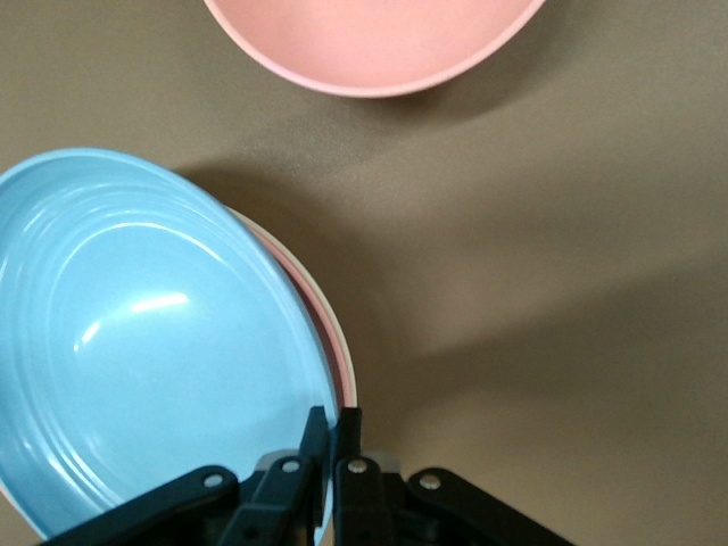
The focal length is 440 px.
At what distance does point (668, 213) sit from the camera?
0.623ft

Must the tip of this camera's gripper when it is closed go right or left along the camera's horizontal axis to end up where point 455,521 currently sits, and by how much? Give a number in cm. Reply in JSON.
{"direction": "right", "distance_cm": 3.0}

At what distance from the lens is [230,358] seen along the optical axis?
162 millimetres

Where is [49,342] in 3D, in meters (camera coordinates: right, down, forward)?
(-0.123, 0.026, 0.169)

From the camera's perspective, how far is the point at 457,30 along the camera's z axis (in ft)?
0.564

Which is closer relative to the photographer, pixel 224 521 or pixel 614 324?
pixel 224 521

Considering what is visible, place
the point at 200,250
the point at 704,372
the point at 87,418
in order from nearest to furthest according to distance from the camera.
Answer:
the point at 200,250, the point at 87,418, the point at 704,372

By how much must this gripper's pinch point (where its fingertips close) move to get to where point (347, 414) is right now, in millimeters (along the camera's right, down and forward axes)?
(4, -12, -13)

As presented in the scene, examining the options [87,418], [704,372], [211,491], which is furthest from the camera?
[704,372]

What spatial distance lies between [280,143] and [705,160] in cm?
18.7

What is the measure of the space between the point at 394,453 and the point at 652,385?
12.8 cm

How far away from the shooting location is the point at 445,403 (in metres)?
0.220

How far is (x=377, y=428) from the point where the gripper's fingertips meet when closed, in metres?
0.069

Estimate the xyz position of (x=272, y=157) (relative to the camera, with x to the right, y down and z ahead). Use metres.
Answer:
(-0.045, -0.057, 0.212)

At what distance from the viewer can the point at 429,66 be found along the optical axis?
16.8cm

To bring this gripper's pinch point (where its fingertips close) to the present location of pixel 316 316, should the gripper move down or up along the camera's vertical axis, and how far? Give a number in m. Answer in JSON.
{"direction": "up", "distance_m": 0.042}

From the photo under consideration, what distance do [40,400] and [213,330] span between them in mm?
79

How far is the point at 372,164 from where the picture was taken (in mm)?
206

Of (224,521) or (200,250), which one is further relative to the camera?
(200,250)

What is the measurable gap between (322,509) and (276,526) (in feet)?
0.154

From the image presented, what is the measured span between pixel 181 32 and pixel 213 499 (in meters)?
0.205

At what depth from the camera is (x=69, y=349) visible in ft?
0.558

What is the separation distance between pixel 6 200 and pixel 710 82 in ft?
0.887

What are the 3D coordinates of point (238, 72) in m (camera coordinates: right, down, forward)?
(-0.061, -0.095, 0.206)

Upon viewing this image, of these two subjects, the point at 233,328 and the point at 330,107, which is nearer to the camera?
the point at 233,328

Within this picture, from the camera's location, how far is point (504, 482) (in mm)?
222

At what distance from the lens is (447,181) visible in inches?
7.96
